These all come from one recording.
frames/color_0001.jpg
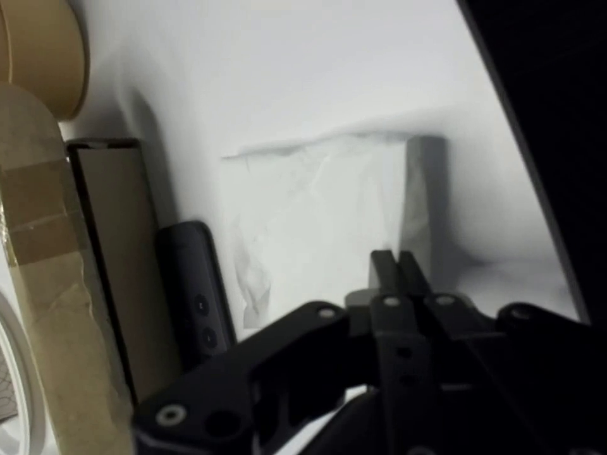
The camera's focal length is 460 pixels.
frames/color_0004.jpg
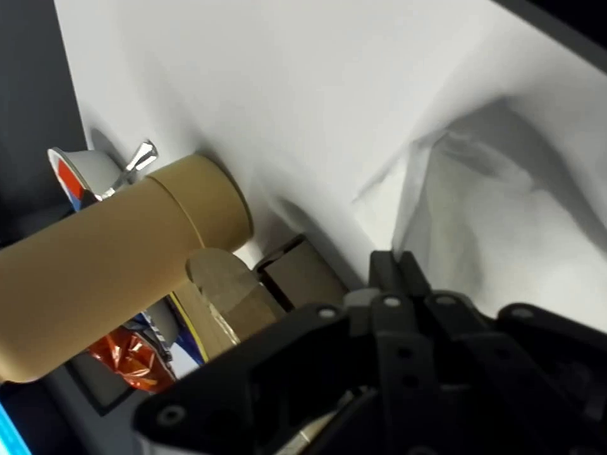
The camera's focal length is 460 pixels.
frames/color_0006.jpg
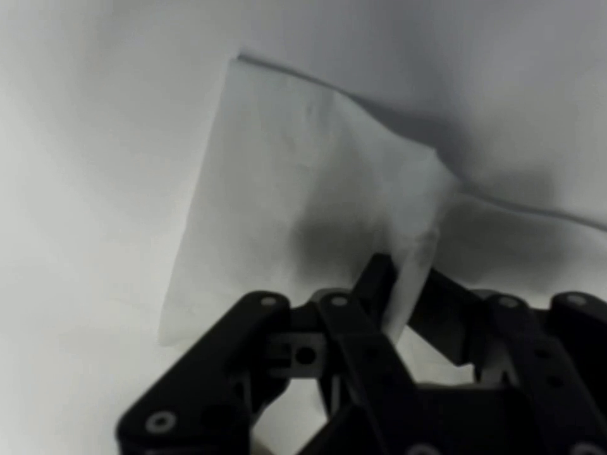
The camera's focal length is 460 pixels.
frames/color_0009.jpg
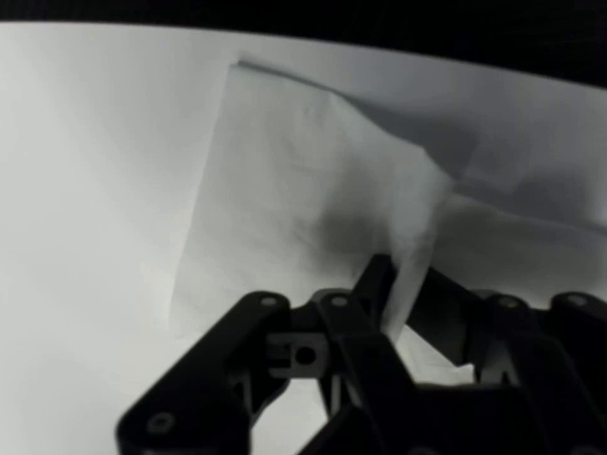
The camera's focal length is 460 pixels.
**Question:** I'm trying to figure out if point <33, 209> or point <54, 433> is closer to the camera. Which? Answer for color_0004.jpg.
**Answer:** point <33, 209>

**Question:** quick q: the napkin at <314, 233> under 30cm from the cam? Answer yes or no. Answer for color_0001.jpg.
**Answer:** Yes

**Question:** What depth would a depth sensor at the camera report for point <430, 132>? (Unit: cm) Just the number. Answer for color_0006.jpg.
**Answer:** 15.1

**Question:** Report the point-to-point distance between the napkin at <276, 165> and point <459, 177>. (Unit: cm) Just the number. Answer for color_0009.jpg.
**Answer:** 6.0

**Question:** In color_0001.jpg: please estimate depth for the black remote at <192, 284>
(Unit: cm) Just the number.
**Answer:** 27.3

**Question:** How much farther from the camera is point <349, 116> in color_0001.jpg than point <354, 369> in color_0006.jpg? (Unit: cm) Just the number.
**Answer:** 10.5

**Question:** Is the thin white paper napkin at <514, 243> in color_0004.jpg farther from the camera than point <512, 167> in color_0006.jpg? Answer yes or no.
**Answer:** Yes

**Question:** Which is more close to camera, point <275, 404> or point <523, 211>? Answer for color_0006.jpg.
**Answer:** point <275, 404>

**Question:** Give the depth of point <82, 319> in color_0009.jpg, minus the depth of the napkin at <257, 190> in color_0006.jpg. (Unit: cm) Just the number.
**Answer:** 4.0

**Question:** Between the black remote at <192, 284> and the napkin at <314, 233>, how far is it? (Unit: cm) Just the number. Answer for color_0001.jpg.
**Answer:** 9.7

